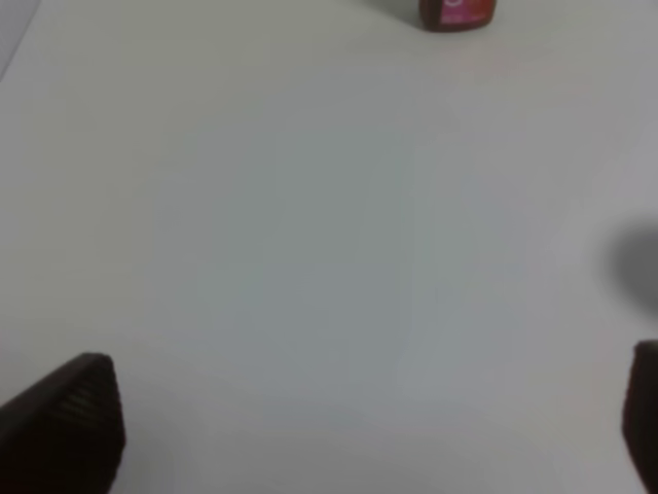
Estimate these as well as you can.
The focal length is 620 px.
(1) what depth is the spot at (58, 356) at
In cm, please. Digits only.
Solution: 31.6
(2) Can you estimate how far the spot at (58, 356) is from the spot at (616, 427) in cm? Digits only.
Solution: 27.3
(3) Let me know the depth of the spot at (616, 427). In cm, please. Digits only.
Solution: 29.7
(4) What's the depth to the spot at (126, 386) in cm? Digits only.
Solution: 30.8
